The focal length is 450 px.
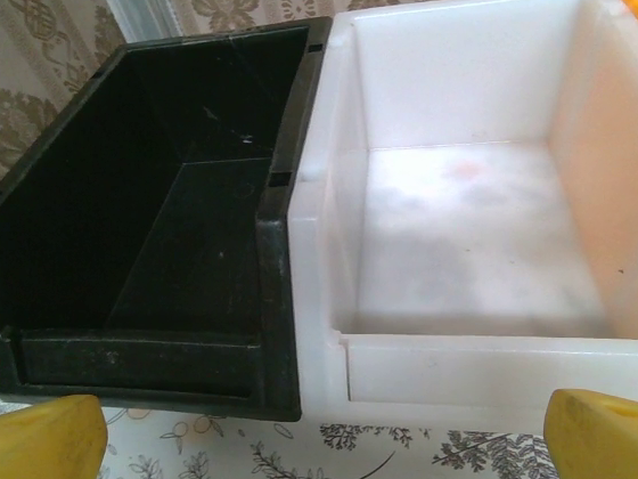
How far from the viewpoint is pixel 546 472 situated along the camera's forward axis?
0.465 ft

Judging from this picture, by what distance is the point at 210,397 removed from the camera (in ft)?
0.491

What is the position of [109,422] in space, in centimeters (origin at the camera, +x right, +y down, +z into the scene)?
(-8.7, 7.6, 18.0)

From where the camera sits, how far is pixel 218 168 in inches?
11.22

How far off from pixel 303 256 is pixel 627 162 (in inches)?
4.96

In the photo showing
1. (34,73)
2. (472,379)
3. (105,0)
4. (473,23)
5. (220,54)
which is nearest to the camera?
(472,379)

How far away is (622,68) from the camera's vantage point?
165 mm

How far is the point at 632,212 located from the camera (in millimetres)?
159

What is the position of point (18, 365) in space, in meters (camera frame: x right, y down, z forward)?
(-0.110, 0.046, 0.159)

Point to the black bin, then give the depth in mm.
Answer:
[140,227], 247 mm

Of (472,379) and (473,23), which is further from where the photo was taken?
(473,23)

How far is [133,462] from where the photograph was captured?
167 mm

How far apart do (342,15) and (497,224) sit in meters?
0.127

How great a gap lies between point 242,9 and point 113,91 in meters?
0.250

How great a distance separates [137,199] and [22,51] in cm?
17.8

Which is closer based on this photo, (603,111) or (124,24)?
(603,111)

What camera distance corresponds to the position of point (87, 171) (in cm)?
20.9

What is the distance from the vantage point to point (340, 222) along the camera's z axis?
0.523ft
